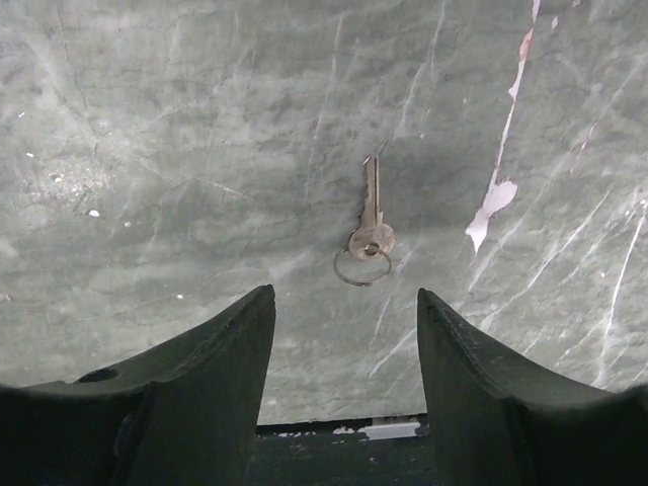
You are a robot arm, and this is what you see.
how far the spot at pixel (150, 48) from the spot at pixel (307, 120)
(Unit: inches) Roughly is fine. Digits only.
2
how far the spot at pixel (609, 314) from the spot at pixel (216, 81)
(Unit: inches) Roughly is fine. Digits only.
8
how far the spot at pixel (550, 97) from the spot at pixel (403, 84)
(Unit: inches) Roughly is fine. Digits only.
2
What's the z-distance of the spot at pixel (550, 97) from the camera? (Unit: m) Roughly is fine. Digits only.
0.16
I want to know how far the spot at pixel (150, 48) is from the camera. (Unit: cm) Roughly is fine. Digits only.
14
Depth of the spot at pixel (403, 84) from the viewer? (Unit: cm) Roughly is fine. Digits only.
15
